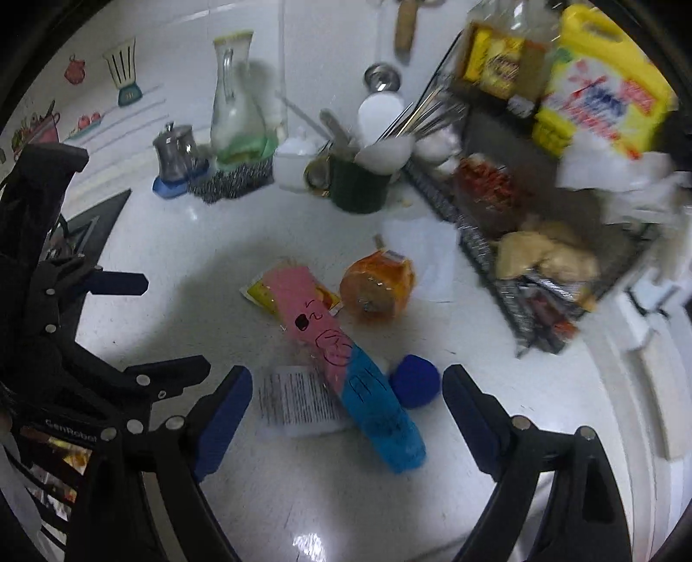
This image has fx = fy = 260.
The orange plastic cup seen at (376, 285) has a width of 0.06 m.
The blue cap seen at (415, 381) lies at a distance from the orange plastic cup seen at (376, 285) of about 0.09 m.
